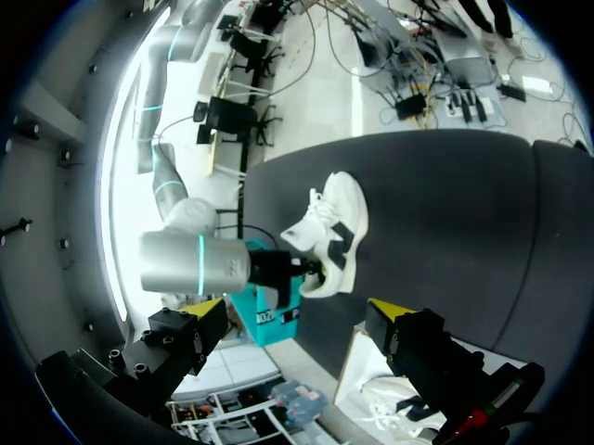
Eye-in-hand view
pixel (189, 152) depth value: 2.65 m
lens-to-pixel (188, 247) distance: 0.26 m
closer: pixel (300, 187) or pixel (237, 140): pixel (300, 187)
range pixel (244, 388) to pixel (366, 349): 2.97 m
range to pixel (322, 69): 1.52 m
pixel (244, 388) z-depth: 2.14 m
measured depth of pixel (366, 349): 0.35 m
pixel (188, 247) to pixel (237, 140) dist: 2.56 m
